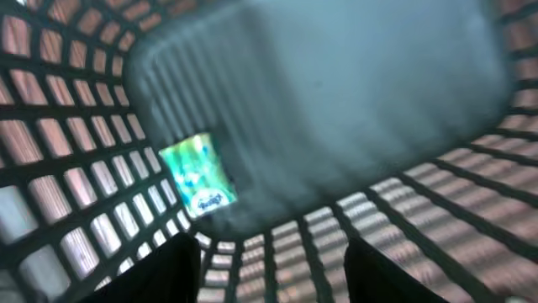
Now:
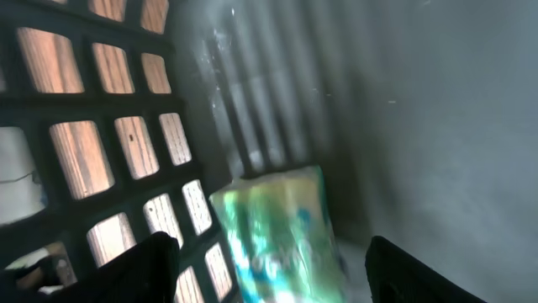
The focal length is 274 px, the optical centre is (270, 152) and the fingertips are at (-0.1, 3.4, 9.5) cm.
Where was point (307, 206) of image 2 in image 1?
[206, 145]
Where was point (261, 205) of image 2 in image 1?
[185, 149]
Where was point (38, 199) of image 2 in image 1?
[67, 150]
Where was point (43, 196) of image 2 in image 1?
[70, 149]
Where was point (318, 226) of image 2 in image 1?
[212, 153]
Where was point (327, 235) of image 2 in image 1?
[217, 157]
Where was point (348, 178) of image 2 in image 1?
[226, 134]
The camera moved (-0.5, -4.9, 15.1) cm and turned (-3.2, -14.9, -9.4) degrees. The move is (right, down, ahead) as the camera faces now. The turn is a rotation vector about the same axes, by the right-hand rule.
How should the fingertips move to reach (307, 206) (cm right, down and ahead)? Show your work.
In image 1: (206, 145)
Lens distortion: small
With the camera's turn undone = (206, 145) rotated by (3.2, 14.9, 9.4) degrees = (281, 126)
Parallax in y = 126 - 206 = -80 px
Pixels from centre = 126 - 152 = -26 px
Depth = (focal length * move down - pixels from centre * move ahead) / parallax = (274 * (-4.9) - (-26) * 15.1) / (-80) = (-1342.6 - (-392.6)) / (-80) = -950 / (-80) = 11.9 cm
Right of the camera = (x - centre x) * depth / focal length = (307 - 270) * 11.9 / 274 = 1.6 cm
Down from the camera = (y - centre y) * depth / focal length = (206 - 152) * 11.9 / 274 = 2.3 cm
From the fingertips = (right, down, depth) - fingertips = (1.6, 2.3, 11.9) - (-0.1, 3.4, 9.5) = (1.7, -1.1, 2.4) cm
Would closing now pinch that exact spot? no
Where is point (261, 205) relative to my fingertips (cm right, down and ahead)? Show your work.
In image 1: (185, 149)
Lens distortion: small
With the camera's turn undone = (185, 149) rotated by (3.2, 14.9, 9.4) degrees = (261, 127)
Parallax in y = 127 - 205 = -78 px
Pixels from centre = 127 - 152 = -25 px
Depth = (focal length * move down - pixels from centre * move ahead) / parallax = (274 * (-4.9) - (-25) * 15.1) / (-78) = (-1342.6 - (-377.5)) / (-78) = -965.1 / (-78) = 12.4 cm
Right of the camera = (x - centre x) * depth / focal length = (261 - 270) * 12.4 / 274 = -0.4 cm
Down from the camera = (y - centre y) * depth / focal length = (205 - 152) * 12.4 / 274 = 2.4 cm
From the fingertips = (right, down, depth) - fingertips = (-0.4, 2.4, 12.4) - (-0.1, 3.4, 9.5) = (-0.3, -1.0, 2.9) cm
Would closing now pinch that exact spot? no
